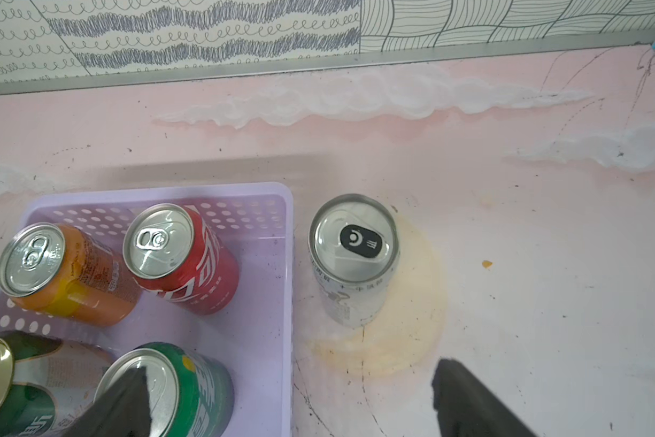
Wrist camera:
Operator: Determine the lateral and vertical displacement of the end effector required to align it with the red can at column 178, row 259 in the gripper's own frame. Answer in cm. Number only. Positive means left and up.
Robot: [+8.2, -7.6]
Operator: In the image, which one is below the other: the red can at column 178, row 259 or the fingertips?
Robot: the fingertips
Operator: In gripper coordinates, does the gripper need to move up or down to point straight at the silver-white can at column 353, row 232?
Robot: down
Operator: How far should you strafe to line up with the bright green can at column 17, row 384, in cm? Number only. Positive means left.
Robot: +18.1
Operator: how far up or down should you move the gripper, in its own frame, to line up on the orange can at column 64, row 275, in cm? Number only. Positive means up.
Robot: -9.5
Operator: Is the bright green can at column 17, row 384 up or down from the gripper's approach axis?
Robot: down
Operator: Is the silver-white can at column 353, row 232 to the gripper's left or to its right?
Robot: right
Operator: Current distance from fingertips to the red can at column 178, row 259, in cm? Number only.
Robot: 18.2
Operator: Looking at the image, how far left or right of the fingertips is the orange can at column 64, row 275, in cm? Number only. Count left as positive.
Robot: +17.2
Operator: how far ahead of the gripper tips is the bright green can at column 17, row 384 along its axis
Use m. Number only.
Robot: 0.092
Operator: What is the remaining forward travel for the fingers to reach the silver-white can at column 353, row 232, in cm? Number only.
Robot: 11.8
